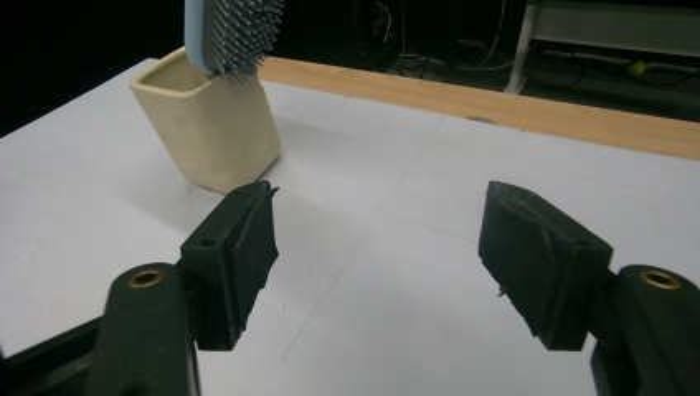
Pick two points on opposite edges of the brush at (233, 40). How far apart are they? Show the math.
Actual size ~ 6.1 cm
Opposite edges: (185, 40), (273, 40)
Size in the image = 273 - 185 = 88 px
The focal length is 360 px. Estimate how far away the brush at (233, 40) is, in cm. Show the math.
Distance = focal length * actual size / size in the image = 360 * 6.1 / 88 = 25.0 cm
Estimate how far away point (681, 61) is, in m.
1.522
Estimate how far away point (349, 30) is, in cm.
170.0
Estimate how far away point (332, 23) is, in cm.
167.5
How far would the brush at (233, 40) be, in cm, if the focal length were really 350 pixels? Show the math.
Distance = focal length * actual size / size in the image = 350 * 6.1 / 88 = 24.3 cm
